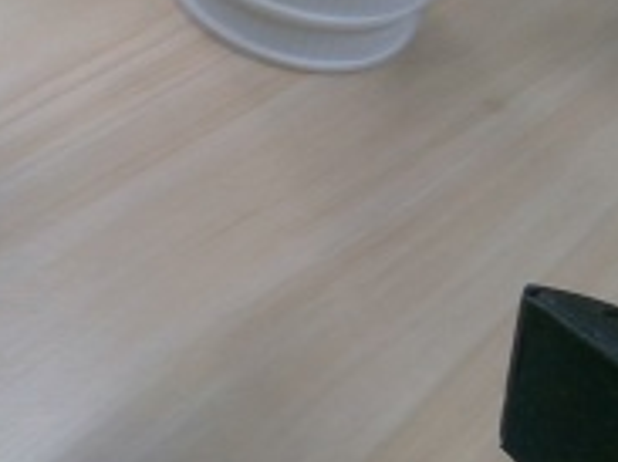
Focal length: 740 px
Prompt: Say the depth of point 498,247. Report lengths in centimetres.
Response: 19.5 cm

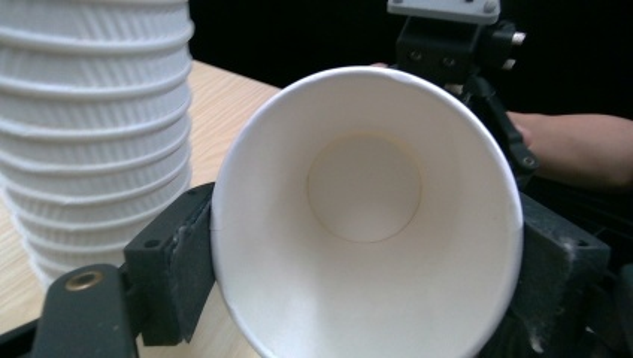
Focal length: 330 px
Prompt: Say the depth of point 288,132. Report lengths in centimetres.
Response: 9.1 cm

